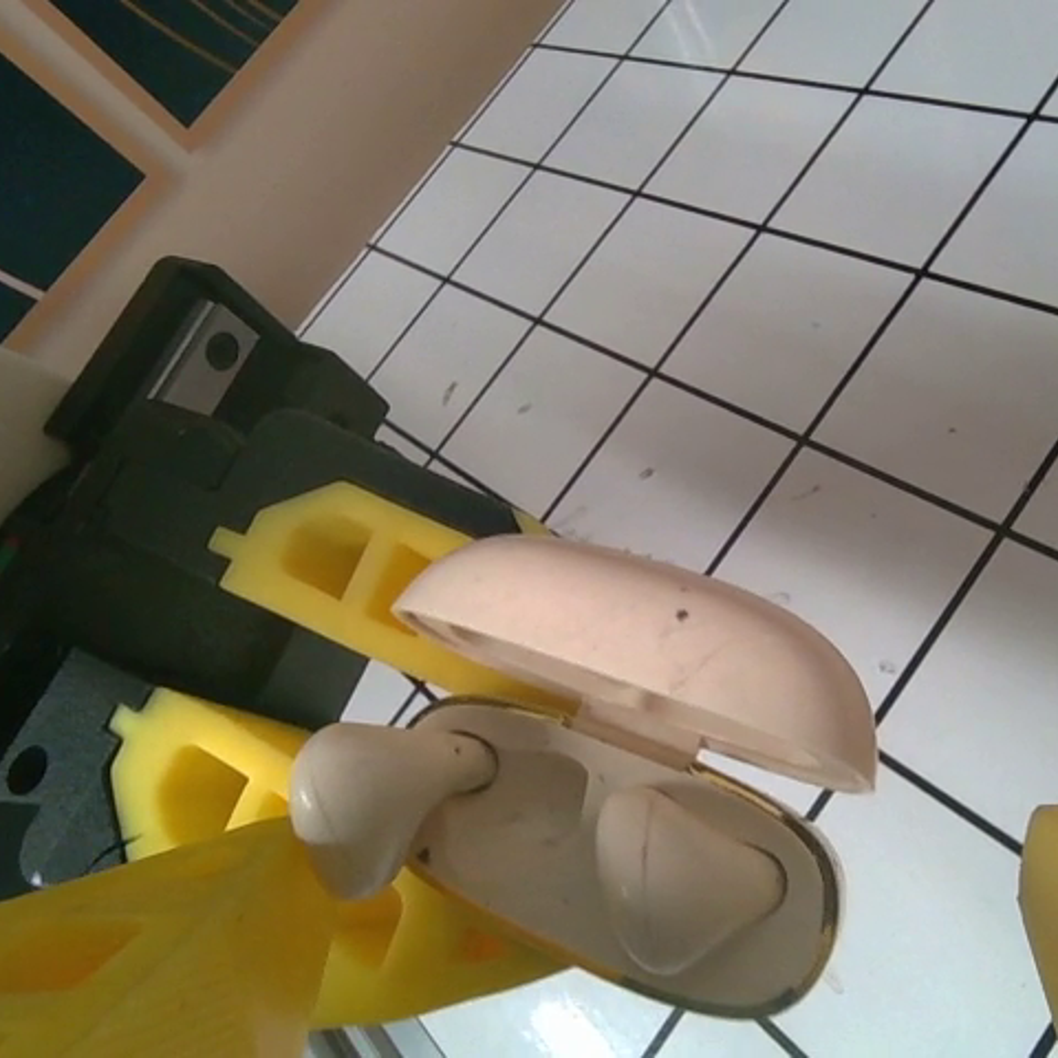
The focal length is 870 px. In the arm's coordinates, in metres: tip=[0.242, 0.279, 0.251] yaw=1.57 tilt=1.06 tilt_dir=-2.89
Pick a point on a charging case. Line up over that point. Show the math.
Charging case: at (679, 662)
Spot straight below the gripper: (675, 859)
Gap right in the picture ≈ 0.010 m
Gap up in the picture ≈ 0.013 m
Picture right, in the arm's axes = (cos(yaw), sin(yaw)) = (cos(1.57), sin(1.57)) = (0.001, 1.000)
Picture up, in the arm's axes = (-sin(yaw), cos(yaw)) = (-1.000, 0.001)
Move = gap right × picture right + gap up × picture up = 0.010 × (0.001, 1.000) + 0.013 × (-1.000, 0.001) = (-0.013, 0.010) m
New position = tip + move = (0.242, 0.279) + (-0.013, 0.010) = (0.229, 0.289) m
Distance to move = √((-0.013)² + 0.010²) = 0.016 m
Lined up before the move (within 0.02 m)? 0.016 < 0.02, so yes
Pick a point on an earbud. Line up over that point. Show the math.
Earbud: at (364, 783)
Spot straight below the gripper: (675, 859)
Gap right in the picture ≈ -0.023 m
Gap up in the picture ≈ 0.005 m
Picture right, in the arm's axes = (cos(yaw), sin(yaw)) = (cos(1.57), sin(1.57)) = (0.001, 1.000)
Picture up, in the arm's axes = (-sin(yaw), cos(yaw)) = (-1.000, 0.001)
Move = gap right × picture right + gap up × picture up = -0.023 × (0.001, 1.000) + 0.005 × (-1.000, 0.001) = (-0.005, -0.023) m
New position = tip + move = (0.242, 0.279) + (-0.005, -0.023) = (0.237, 0.256) m
Distance to move = √((-0.005)² + (-0.023)²) = 0.024 m
Lined up before the move (within 0.02 m)? 0.024 ≥ 0.02, so no
